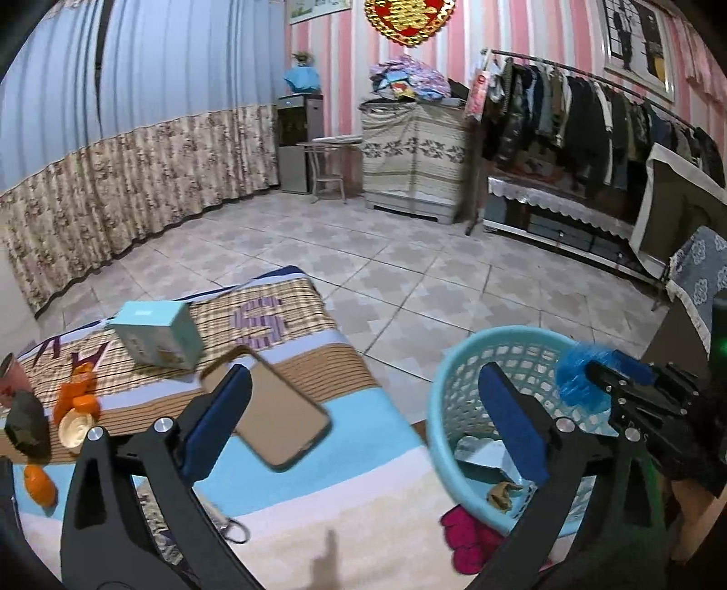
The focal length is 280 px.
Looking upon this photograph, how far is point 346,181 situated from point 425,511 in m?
2.61

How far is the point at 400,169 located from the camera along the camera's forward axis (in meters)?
1.91

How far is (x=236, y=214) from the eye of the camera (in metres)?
2.24

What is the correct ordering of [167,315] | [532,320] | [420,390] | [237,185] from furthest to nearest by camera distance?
[237,185] → [532,320] → [420,390] → [167,315]

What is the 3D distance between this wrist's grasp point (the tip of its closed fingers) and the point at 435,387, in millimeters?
139

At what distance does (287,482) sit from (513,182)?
2038 mm

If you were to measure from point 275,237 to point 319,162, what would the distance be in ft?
3.65

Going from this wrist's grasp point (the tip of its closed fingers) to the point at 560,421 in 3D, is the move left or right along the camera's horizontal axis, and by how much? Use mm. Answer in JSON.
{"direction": "right", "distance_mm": 59}

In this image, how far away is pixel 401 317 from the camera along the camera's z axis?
111.4 centimetres

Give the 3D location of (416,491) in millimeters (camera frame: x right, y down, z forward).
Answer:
(42, 161, 178)

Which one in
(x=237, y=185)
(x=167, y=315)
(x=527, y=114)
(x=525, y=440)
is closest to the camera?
(x=525, y=440)

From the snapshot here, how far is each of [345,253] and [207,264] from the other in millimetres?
835

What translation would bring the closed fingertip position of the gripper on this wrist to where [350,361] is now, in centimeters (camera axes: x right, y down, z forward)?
(-1.4, 4.5, 17.2)

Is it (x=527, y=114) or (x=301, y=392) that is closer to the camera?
(x=301, y=392)

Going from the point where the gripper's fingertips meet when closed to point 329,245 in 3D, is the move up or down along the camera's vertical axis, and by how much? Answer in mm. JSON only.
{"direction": "up", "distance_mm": 294}

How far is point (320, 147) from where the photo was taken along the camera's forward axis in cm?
235.0

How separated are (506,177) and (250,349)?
6.697ft

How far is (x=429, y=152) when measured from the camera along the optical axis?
174.5cm

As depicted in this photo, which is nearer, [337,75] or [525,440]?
[525,440]

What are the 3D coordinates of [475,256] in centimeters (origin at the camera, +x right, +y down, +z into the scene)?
(66.5, -19.2, 156.6)

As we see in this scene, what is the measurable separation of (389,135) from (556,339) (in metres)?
1.93

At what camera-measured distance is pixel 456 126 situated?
1566 mm

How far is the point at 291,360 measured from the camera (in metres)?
0.30

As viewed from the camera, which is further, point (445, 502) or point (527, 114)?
point (527, 114)

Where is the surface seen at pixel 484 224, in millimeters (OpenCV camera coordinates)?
(888, -468, 1896)

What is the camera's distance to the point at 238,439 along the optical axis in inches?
8.40

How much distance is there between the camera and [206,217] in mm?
2229
